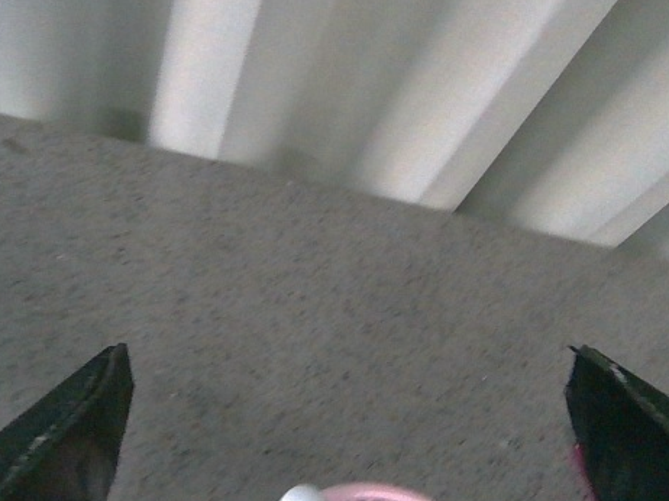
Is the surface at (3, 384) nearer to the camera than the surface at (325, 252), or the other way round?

the surface at (3, 384)

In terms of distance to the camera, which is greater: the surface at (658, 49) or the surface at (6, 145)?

the surface at (658, 49)

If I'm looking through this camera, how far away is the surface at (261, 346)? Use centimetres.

about 31.0 centimeters

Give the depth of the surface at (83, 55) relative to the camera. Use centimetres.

about 34.1 centimeters

